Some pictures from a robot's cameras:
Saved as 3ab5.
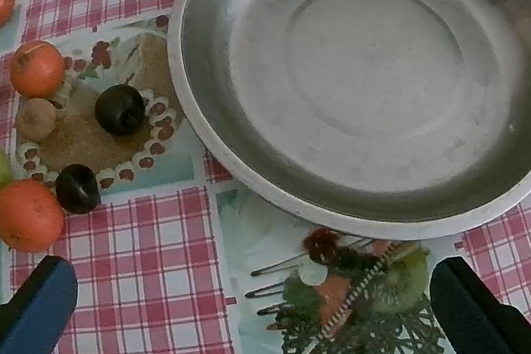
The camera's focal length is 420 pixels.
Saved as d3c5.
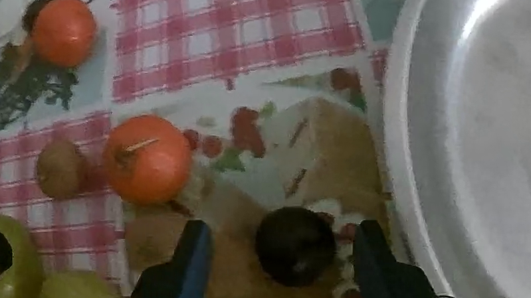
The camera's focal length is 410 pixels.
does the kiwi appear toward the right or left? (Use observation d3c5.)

left

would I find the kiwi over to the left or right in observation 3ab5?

right

